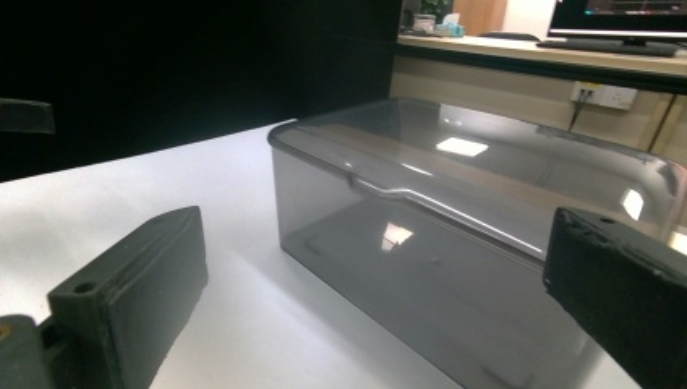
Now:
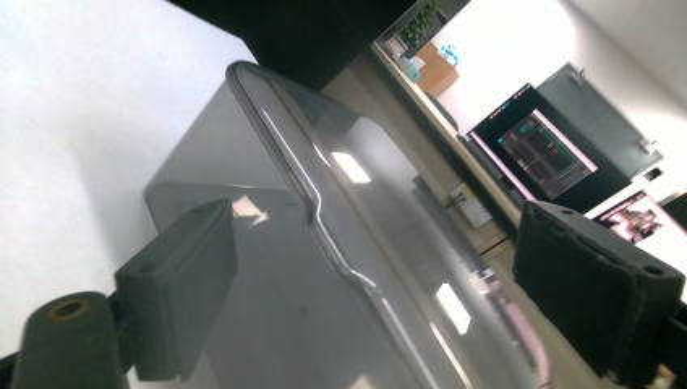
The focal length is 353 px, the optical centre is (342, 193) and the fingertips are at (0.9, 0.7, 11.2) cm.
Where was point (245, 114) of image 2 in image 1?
[293, 156]
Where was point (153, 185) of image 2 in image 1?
[282, 239]
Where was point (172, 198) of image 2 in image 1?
[299, 240]
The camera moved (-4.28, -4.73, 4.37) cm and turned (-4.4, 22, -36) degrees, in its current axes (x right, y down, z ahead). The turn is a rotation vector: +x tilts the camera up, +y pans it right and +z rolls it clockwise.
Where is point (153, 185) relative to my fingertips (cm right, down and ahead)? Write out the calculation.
Match in image 1: (282, 239)
Lens distortion: small
With the camera's turn undone = (282, 239) rotated by (4.4, -22, 36) degrees = (124, 121)
Disparity in y = 121 - 185 = -64 px
Pixels from centre = 121 - 193 = -72 px
Depth = (focal length · move down - pixels from centre · move ahead) / disparity = (353 · (-4.73) - (-72) · 4.37) / (-64) = (-1669.69 - (-314.64)) / (-64) = -1355.05 / (-64) = 21.2 cm
Right of the camera ≈ -11.5 cm
Down from the camera ≈ -0.5 cm
From the fingertips = (right, down, depth) - fingertips = (-11.5, -0.5, 21.2) - (0.9, 0.7, 11.2) = (-12.4, -1.2, 10.0) cm
Would the fingertips close on that exact spot? no
